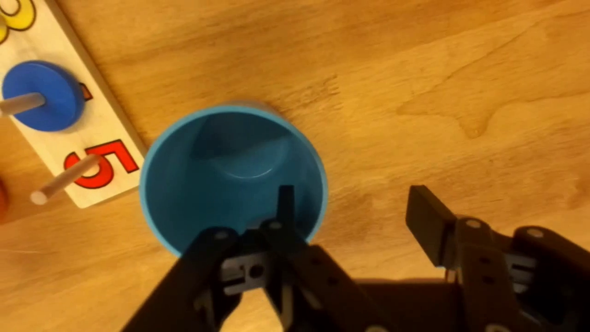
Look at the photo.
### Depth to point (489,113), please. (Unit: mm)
Roughly 230 mm from the viewpoint.

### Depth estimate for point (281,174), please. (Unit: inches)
9 in or so.

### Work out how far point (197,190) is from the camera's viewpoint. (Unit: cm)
About 20 cm from the camera.

